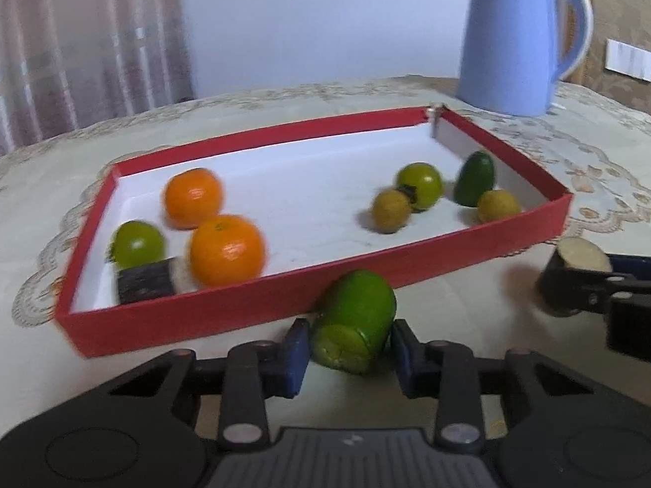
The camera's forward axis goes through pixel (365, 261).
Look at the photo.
Relative to the camera, where is the blue electric kettle? Axes are x right, y down, z forward; units are m. Answer: (0.222, -0.232, 0.449)
